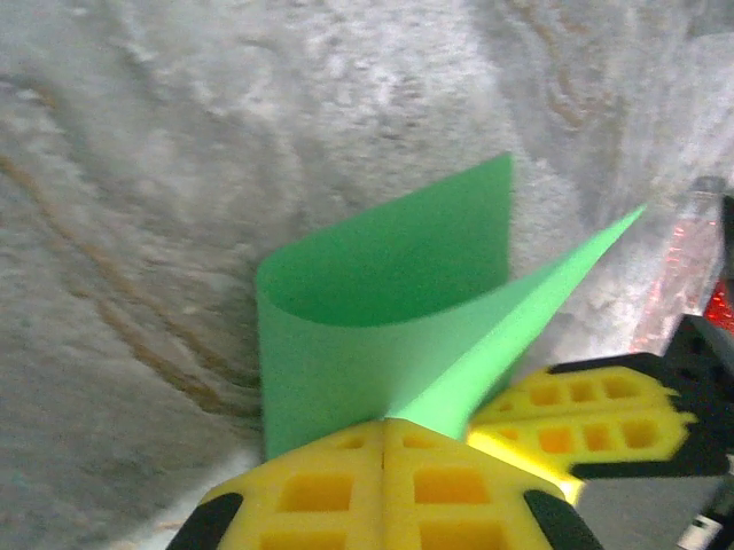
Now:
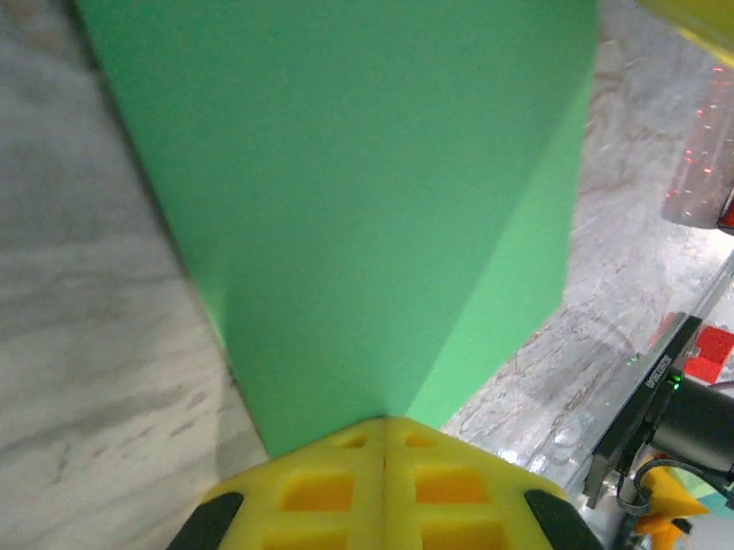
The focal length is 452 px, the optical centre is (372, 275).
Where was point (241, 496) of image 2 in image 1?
on the gripper
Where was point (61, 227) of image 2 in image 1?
out of view
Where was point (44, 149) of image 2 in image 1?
out of view
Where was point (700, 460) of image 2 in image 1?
out of view
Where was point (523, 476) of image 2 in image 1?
on the gripper
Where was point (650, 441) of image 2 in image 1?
out of view
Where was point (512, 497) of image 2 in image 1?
on the gripper
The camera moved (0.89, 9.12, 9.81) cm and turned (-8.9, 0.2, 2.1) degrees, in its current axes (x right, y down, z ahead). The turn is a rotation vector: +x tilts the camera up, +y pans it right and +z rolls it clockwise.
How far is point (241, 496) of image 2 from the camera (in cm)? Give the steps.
Match in image 1: it moves with the camera, so can't triangulate
Depth ≈ 6.3 cm
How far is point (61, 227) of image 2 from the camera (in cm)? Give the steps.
Match in image 1: out of view, so can't triangulate
Depth ≈ 4.1 cm
